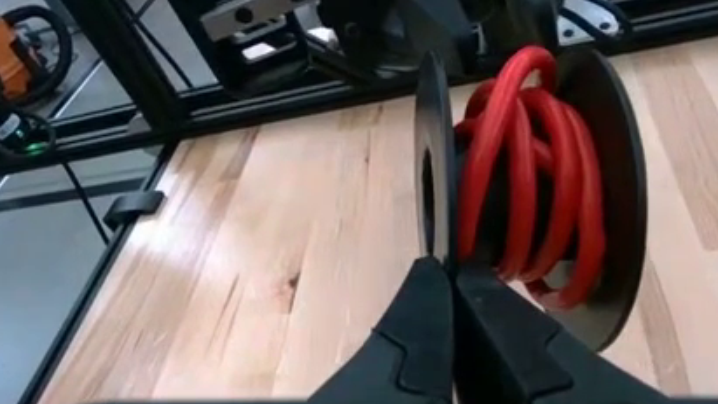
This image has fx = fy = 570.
What's the extra depth of the surface at [203, 396] beyond the surface at [635, 196], in metres?

0.253 meters

Please determine how far apart the surface at [315, 198] and the surface at [598, 292] are. In metres, please.

0.361 meters

farther from camera: the surface at [519, 123] than the surface at [654, 208]?

Nope

What is the distance between the surface at [519, 123] and the surface at [654, 208], measured point to point, in metres?

0.277 meters

How far is the surface at [598, 292] from me, looking through this camera, in metres?

0.123 meters

